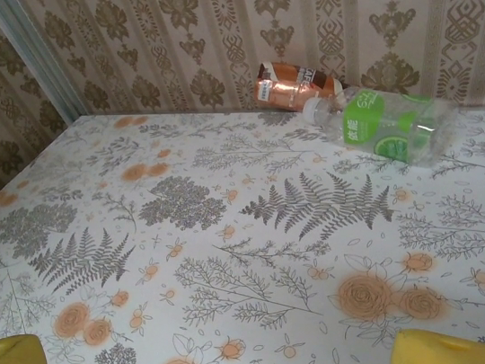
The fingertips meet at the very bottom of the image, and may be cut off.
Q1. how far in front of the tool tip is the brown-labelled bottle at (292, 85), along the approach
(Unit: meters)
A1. About 0.421 m.

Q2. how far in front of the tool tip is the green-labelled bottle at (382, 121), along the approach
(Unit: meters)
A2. About 0.292 m.

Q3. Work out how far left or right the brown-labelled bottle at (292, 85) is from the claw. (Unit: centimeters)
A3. Right 10.6 cm.

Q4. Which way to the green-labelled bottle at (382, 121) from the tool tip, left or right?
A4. Right.

